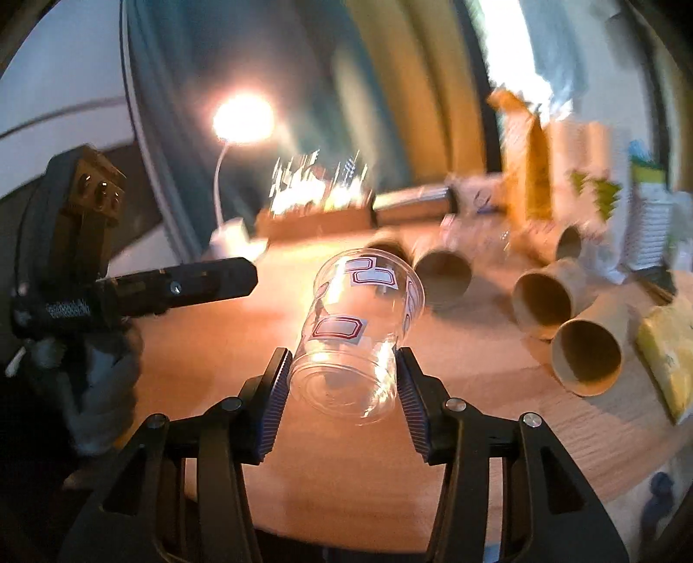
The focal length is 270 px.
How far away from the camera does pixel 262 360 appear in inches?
11.16

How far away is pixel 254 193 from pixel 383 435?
24.08 inches

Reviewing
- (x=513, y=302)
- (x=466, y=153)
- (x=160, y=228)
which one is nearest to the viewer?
(x=513, y=302)

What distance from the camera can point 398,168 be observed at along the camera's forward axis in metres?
0.529

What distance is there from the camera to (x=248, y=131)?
0.456m

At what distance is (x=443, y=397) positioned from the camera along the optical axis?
3.12 inches

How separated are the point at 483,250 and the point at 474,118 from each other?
0.307 metres

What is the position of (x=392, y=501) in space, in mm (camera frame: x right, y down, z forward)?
(35, 151, 139)

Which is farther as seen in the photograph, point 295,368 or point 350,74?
point 350,74

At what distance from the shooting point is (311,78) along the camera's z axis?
0.475m

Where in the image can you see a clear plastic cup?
[355, 329]

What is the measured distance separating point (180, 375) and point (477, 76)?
80.5cm

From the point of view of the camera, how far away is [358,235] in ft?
1.689

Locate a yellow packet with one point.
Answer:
(667, 347)

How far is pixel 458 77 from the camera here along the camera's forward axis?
0.373 metres

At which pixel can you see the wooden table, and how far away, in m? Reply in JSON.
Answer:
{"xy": [225, 355], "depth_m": 0.299}

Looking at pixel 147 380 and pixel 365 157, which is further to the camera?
pixel 365 157

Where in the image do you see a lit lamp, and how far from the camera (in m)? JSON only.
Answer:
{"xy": [243, 117], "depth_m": 0.411}

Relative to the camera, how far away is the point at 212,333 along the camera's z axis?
34.0 cm

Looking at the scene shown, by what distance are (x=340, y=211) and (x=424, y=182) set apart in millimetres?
196

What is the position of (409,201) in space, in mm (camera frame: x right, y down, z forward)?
(134, -167, 514)
